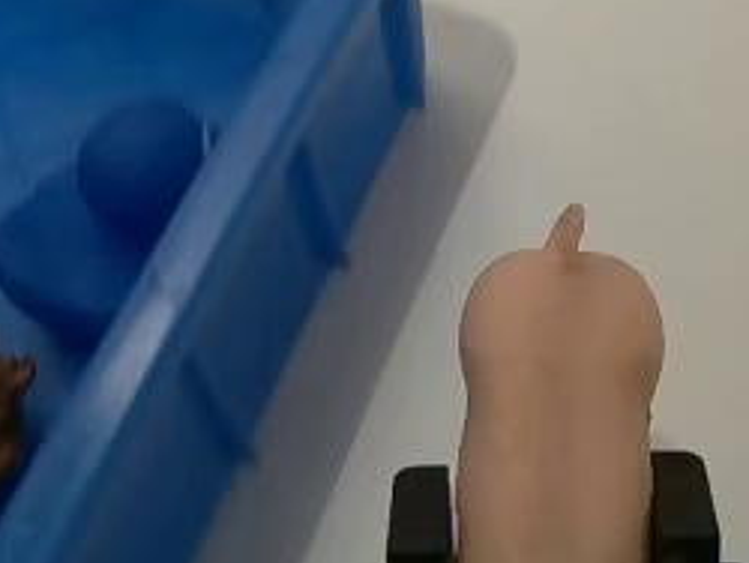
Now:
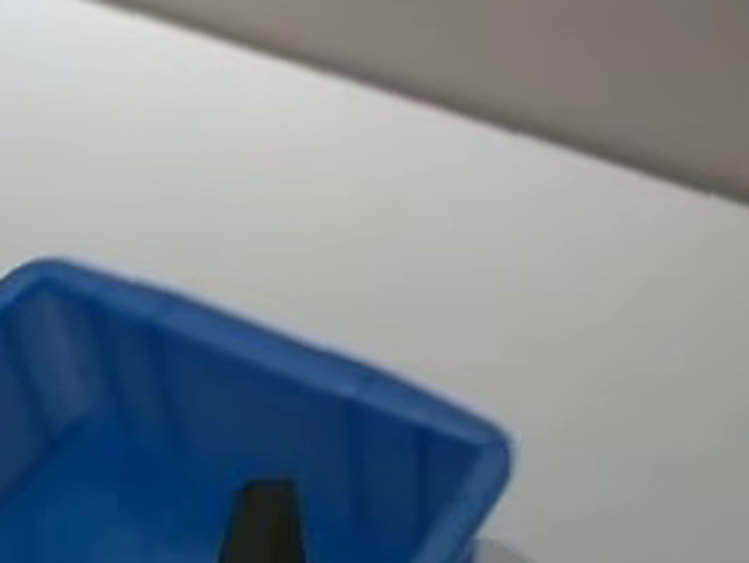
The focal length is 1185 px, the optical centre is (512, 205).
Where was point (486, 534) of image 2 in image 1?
out of view
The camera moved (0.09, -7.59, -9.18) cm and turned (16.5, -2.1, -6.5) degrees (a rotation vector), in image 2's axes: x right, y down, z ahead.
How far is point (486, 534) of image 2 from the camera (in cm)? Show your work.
In image 1: out of view, so can't triangulate
Depth by eye ≈ 39.6 cm
